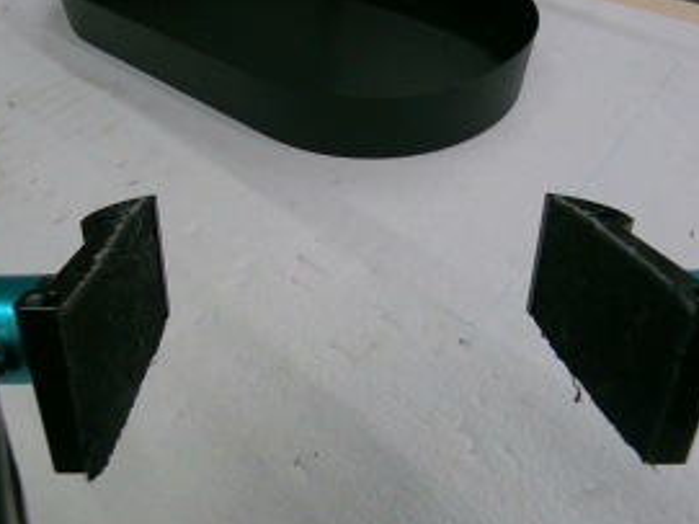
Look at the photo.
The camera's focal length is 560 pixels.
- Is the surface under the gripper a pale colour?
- Yes, the surface is whitish.
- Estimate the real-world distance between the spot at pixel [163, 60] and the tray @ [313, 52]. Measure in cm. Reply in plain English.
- Close to 7.9 centimeters.
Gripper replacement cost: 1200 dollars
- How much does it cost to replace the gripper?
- Replacing the gripper costs 1200 dollars.
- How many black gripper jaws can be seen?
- Two jaws
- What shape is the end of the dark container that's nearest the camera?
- Rounded, like a curve
